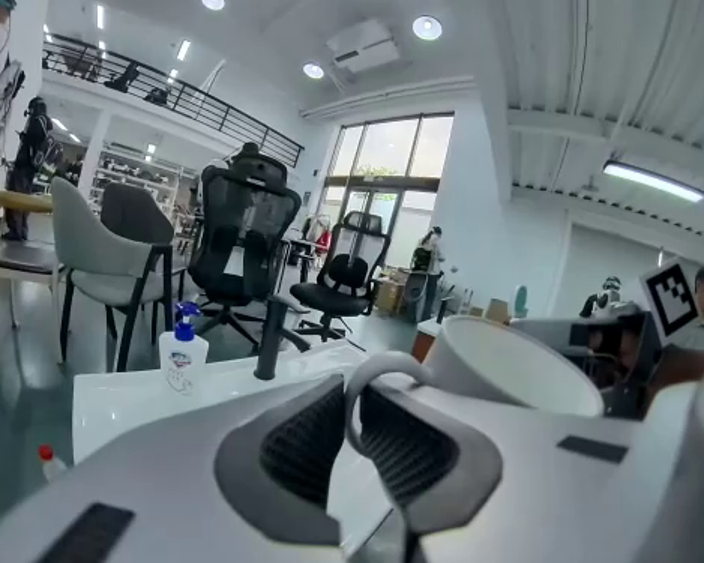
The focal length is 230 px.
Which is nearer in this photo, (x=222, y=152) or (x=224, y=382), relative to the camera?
(x=224, y=382)

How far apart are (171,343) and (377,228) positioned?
1752 millimetres

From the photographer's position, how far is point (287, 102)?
544.1 centimetres

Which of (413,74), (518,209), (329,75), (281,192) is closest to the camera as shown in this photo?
(281,192)

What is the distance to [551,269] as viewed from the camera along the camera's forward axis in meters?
2.957

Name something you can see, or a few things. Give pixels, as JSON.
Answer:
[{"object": "mug", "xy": [514, 367]}]

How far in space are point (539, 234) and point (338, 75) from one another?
19.512ft

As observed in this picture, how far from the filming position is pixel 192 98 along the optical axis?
3.771 metres

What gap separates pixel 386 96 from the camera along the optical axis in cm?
451.1

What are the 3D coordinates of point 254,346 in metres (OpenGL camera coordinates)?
(-0.607, -0.411, -1.338)

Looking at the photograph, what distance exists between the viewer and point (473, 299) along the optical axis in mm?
3614

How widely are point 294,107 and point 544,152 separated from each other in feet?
21.750

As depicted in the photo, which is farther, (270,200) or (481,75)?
(481,75)

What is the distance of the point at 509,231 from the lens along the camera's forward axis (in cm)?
335.9

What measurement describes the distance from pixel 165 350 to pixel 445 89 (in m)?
5.925

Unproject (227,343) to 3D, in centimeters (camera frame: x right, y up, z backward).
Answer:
(-80.1, -40.9, -134.3)

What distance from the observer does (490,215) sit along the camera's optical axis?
3.549 meters

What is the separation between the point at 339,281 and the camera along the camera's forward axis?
6.280ft
